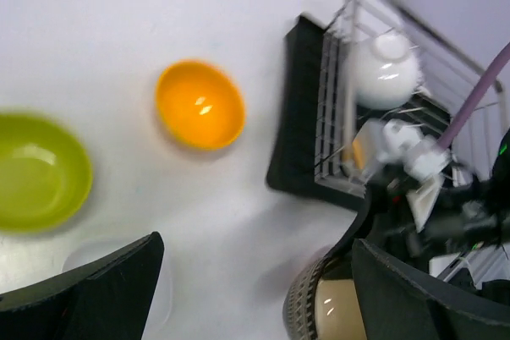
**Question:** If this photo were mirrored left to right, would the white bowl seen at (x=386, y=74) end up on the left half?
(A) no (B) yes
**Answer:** B

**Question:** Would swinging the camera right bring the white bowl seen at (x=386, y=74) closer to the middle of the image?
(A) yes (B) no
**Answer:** A

